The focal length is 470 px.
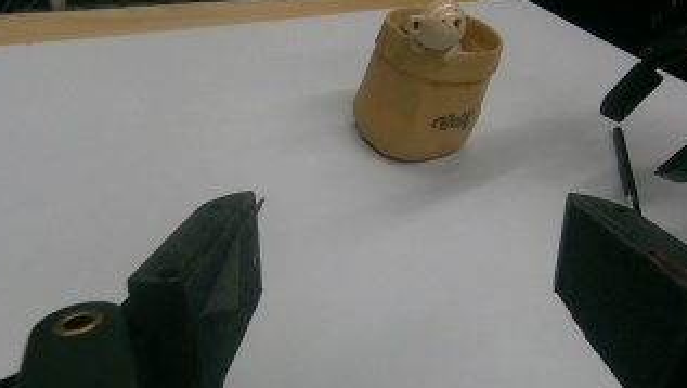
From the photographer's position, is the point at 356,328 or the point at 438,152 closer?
the point at 356,328

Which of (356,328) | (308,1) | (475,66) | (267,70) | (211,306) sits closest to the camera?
(211,306)

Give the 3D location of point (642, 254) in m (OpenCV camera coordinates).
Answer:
(0.047, 0.010, 0.072)

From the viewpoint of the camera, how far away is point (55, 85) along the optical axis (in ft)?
1.016

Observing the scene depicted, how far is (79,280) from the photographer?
8.08 inches

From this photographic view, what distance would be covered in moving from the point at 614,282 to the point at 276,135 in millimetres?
254

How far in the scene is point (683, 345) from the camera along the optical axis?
0.213 ft

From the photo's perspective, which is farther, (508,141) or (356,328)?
(508,141)

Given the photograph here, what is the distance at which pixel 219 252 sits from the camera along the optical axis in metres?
0.076

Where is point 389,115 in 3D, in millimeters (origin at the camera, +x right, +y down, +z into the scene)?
(29, -49, 294)

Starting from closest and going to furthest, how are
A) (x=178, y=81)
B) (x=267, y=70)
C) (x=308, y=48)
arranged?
1. (x=178, y=81)
2. (x=267, y=70)
3. (x=308, y=48)

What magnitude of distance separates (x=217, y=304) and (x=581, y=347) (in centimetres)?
20.8

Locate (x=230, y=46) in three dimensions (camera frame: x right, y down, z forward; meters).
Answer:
(-0.092, -0.121, 0.393)

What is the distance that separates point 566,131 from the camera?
38.4 cm

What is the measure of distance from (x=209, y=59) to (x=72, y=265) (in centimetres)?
21.0

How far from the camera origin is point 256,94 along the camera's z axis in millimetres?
344

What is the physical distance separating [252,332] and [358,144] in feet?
0.524

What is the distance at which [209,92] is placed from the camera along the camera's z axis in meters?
0.335

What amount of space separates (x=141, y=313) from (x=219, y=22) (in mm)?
453

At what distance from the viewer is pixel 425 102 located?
28.2cm

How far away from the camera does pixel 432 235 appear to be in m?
0.264

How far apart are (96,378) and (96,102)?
0.954 feet

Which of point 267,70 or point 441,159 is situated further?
point 267,70
